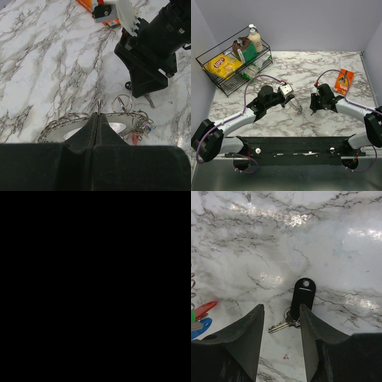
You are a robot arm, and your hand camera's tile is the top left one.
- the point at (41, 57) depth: 422 mm.
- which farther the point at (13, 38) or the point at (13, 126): The point at (13, 38).
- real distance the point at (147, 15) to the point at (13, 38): 398 mm.
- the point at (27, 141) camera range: 319 mm.
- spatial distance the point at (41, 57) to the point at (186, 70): 365 mm.
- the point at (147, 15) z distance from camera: 452 mm.
